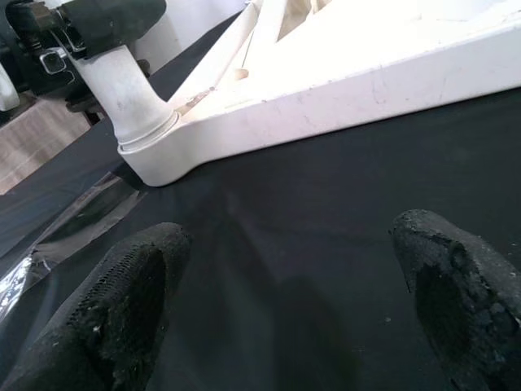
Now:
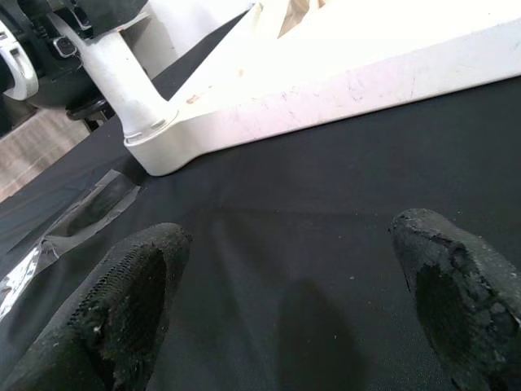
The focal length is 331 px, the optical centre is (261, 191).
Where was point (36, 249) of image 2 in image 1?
[26, 260]
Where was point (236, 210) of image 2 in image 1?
[245, 225]
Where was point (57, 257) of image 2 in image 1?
[48, 269]
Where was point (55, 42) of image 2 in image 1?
moved
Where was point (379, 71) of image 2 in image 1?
[407, 72]
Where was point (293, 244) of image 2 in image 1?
[311, 271]
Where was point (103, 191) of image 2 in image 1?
[100, 196]
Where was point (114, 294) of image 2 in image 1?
on the gripper
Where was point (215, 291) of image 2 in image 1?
[222, 323]
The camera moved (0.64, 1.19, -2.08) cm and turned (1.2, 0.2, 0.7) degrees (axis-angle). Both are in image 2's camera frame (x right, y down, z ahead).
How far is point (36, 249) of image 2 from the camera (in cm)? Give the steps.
Match in image 1: (26, 260)
Lens distortion: small
With the camera's turn undone = (26, 260) rotated by (-1.2, -0.2, -0.7) degrees = (24, 270)
Disparity in y = 270 - 249 = 21 px
Pixels from centre = 270 - 191 = 79 px
Depth = (focal length · move down - pixels from centre · move ahead) / disparity = (331 · 1.19 - 79 · (-2.08)) / 21 = (393.89 - (-164.32)) / 21 = 558.21 / 21 = 26.6 cm
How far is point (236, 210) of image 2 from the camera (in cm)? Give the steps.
Match in image 1: (245, 225)
Lens distortion: small
With the camera's turn undone = (245, 225) rotated by (-1.2, -0.2, -0.7) degrees = (244, 232)
Disparity in y = 232 - 210 = 22 px
Pixels from centre = 232 - 191 = 41 px
Depth = (focal length · move down - pixels from centre · move ahead) / disparity = (331 · 1.19 - 41 · (-2.08)) / 22 = (393.89 - (-85.28)) / 22 = 479.17 / 22 = 21.8 cm
